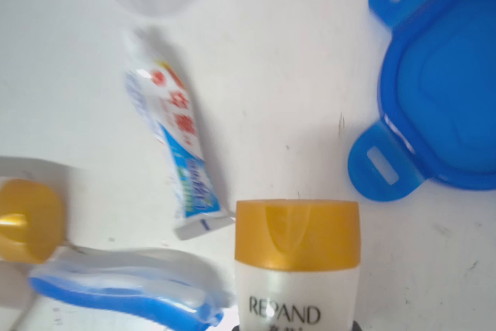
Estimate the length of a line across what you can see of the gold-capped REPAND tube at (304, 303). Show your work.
Real size ≈ 3.4 cm
Edges: (238, 303), (355, 303)
Size in the image = 355 - 238 = 117 px
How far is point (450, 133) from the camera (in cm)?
10.8
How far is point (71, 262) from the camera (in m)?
0.140
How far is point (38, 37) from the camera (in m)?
0.147
